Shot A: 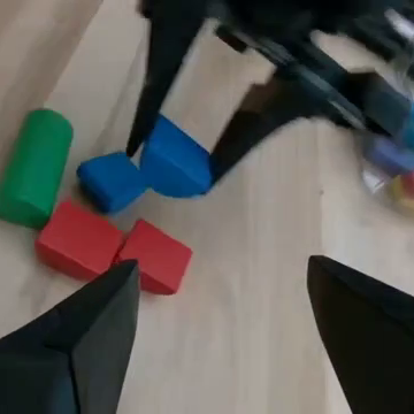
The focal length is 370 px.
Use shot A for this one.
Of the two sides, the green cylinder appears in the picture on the left.
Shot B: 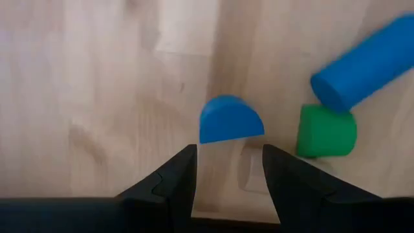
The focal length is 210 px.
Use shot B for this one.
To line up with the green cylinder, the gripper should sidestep right.
